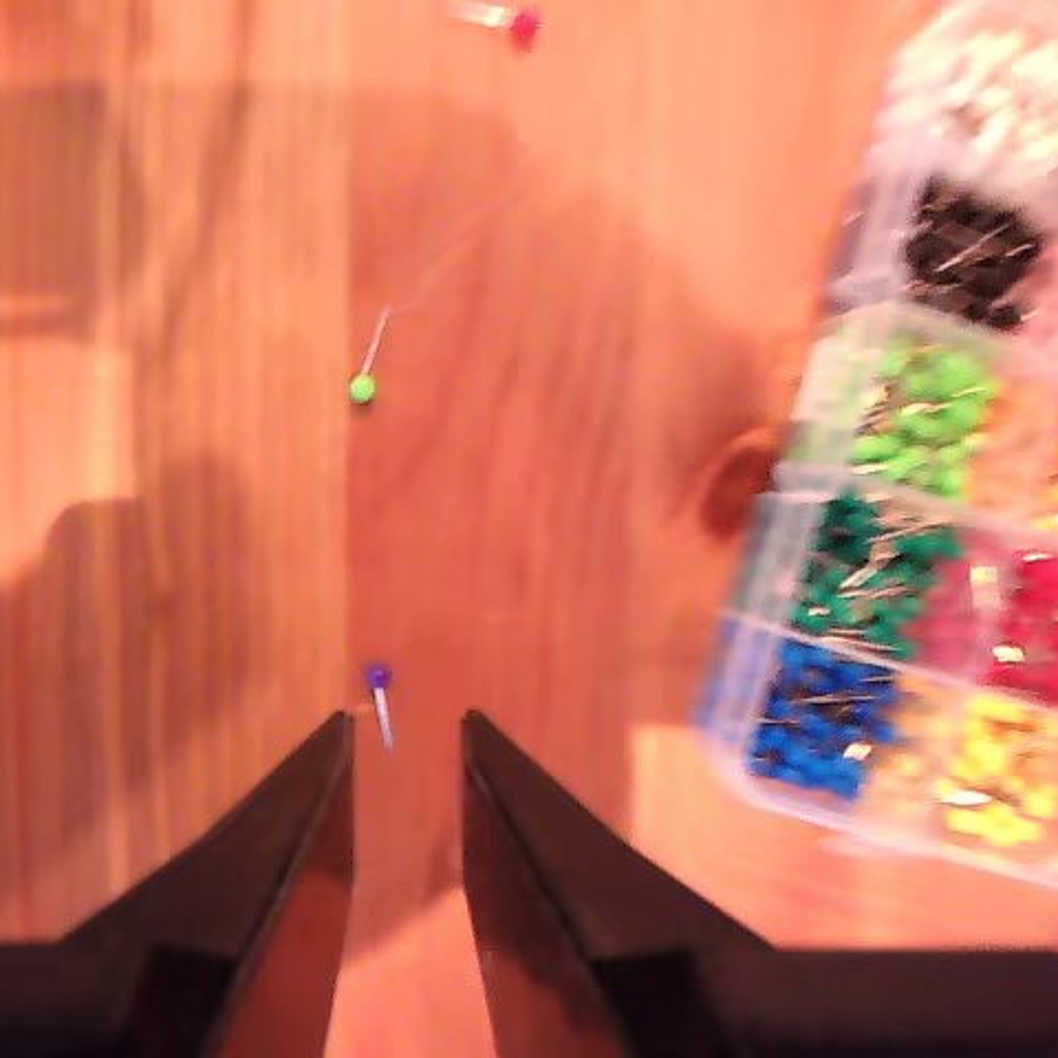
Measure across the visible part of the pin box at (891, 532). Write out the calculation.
Actual span ≈ 12.1 cm
Edge pixels: (891, 78), (891, 845)
Span in pixels = 845 - 78 = 767 px
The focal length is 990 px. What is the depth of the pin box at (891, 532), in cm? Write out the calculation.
Distance from the camera = focal length · actual span / span in pixels = 990 · 12.1 / 767 = 15.6 cm
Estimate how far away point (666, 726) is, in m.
0.164
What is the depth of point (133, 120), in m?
0.152
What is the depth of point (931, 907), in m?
0.171
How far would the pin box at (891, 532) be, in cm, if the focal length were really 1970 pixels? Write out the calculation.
Distance from the camera = focal length · actual span / span in pixels = 1970 · 12.1 / 767 = 31.1 cm
